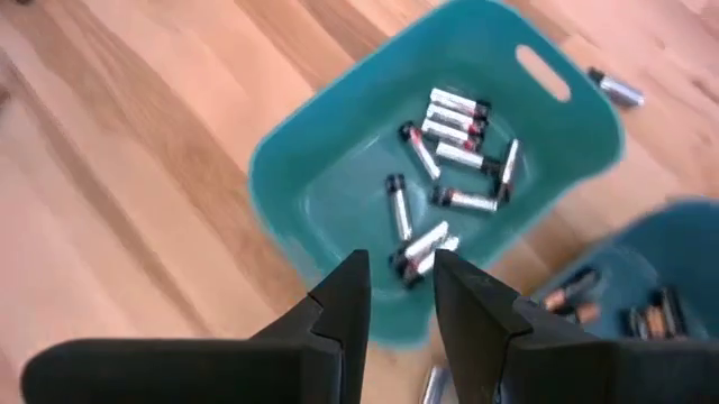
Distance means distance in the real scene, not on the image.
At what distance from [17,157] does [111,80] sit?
95mm

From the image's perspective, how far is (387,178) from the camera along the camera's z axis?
281 mm

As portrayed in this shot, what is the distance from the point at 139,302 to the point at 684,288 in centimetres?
39.3

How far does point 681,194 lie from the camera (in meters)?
0.290

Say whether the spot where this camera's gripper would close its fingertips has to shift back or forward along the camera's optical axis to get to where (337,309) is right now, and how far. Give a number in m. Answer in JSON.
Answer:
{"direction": "back", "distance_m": 0.040}

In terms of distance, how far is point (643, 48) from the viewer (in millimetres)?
316

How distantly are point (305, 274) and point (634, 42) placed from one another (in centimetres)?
34.5

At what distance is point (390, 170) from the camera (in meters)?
0.288

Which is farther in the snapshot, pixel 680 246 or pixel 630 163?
pixel 630 163

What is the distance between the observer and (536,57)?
239 millimetres

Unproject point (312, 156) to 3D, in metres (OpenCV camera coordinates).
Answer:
(-0.036, -0.035, 0.265)

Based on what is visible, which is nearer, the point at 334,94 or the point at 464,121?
the point at 334,94

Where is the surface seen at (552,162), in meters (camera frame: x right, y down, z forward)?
(0.138, -0.031, 0.265)

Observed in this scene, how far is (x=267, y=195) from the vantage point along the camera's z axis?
224mm

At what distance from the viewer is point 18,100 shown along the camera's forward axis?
301 mm

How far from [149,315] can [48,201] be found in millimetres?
124

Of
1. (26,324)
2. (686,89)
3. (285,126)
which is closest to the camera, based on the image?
(285,126)

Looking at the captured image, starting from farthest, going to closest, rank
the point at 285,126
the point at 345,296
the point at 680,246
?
the point at 680,246 > the point at 285,126 > the point at 345,296

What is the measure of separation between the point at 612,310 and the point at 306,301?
0.930ft

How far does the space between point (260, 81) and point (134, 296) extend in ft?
0.640

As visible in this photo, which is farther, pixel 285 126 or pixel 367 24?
pixel 367 24

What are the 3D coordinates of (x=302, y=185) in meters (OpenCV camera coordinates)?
(-0.045, -0.015, 0.280)

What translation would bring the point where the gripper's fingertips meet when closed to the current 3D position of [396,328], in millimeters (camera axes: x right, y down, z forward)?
(9, 53, 102)

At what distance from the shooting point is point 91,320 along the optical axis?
0.875 feet

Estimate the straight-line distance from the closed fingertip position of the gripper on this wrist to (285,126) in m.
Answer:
0.135

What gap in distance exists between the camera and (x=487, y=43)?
0.257m

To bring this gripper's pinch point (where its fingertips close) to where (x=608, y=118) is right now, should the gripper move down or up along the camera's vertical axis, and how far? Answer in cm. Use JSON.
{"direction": "up", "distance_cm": 7.0}
